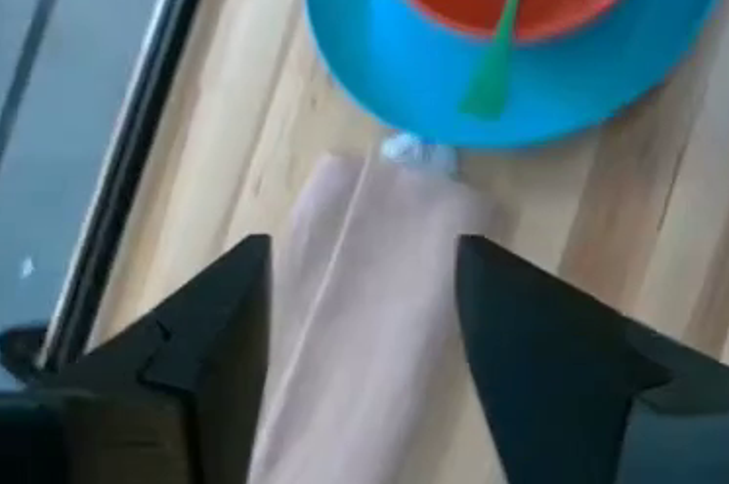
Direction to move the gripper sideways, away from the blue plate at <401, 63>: left.
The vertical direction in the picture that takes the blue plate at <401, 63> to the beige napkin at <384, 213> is down.
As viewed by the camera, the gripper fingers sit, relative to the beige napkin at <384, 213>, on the left.
